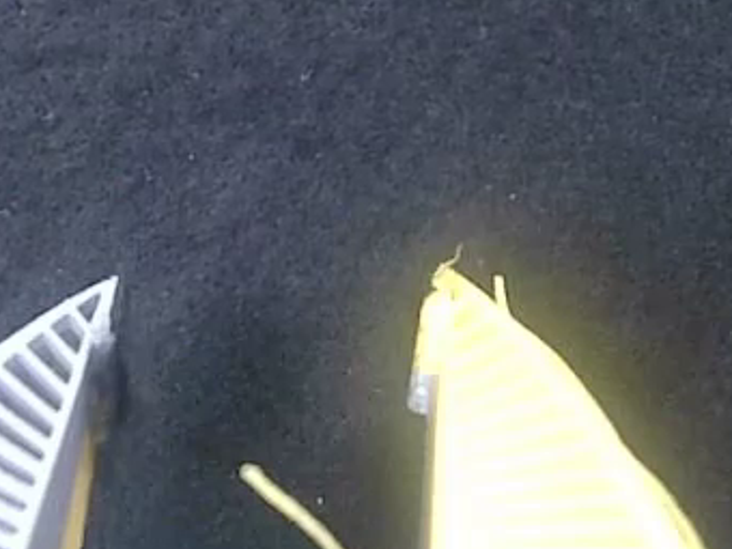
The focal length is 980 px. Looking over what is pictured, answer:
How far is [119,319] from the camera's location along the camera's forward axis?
0.15 m

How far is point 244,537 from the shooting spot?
15.4cm

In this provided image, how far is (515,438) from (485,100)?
81 mm

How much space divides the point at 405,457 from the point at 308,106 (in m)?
0.06

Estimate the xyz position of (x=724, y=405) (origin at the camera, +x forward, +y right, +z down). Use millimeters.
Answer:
(175, 59, 21)

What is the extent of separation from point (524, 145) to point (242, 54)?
5.1 centimetres

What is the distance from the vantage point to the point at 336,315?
0.16 meters

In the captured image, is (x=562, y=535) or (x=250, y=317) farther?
(x=250, y=317)

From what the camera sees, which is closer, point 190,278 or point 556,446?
point 556,446

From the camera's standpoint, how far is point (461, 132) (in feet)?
0.56

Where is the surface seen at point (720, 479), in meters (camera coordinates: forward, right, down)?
(0.174, 0.057, 0.033)

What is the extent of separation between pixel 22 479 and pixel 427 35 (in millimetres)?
106

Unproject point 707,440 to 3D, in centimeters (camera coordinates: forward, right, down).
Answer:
(17.4, 5.5, 2.7)

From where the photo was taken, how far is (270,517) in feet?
0.51

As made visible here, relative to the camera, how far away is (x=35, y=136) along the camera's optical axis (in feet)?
0.50

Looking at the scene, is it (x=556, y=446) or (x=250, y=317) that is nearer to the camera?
(x=556, y=446)

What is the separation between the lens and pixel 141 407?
0.15 m

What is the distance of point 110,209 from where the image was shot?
154mm

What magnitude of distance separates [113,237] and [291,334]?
3.3 centimetres

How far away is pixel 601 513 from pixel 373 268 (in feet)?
0.25

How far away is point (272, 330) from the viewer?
15.8cm
